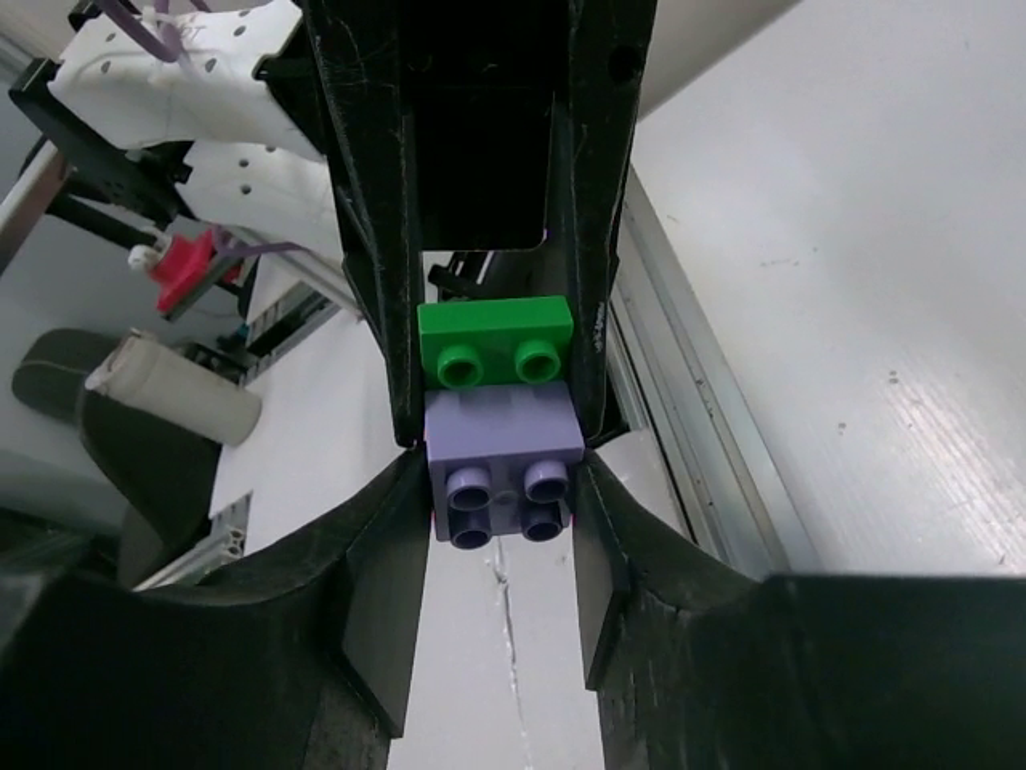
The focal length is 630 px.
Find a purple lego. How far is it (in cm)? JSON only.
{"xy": [504, 441], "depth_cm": 13.1}
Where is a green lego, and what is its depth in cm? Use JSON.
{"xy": [486, 340], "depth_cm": 13.2}
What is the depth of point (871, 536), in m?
0.339
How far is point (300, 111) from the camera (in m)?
0.292
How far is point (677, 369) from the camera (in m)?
0.476
